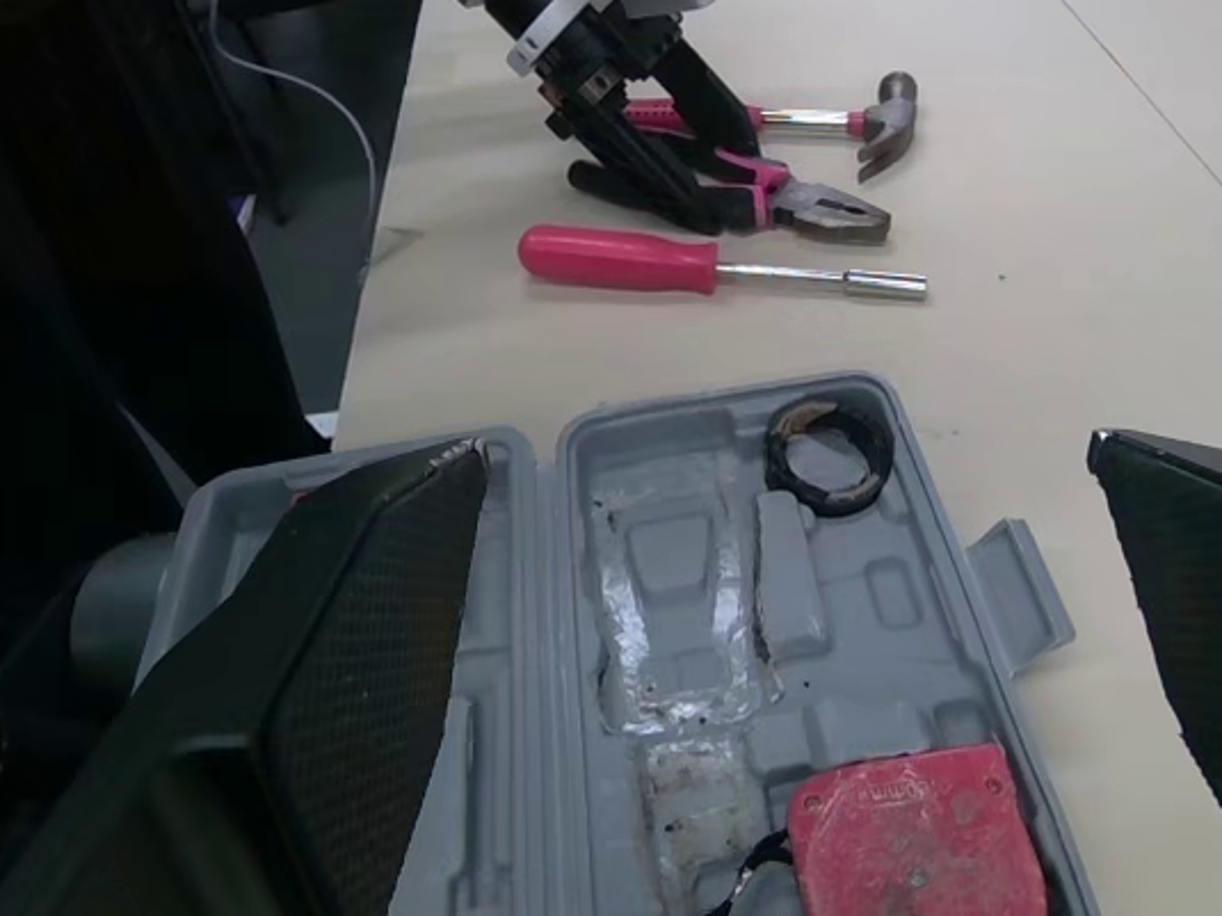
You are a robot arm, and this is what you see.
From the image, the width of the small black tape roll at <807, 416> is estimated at 4.5 cm.
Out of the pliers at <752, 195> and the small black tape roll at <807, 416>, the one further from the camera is the pliers.
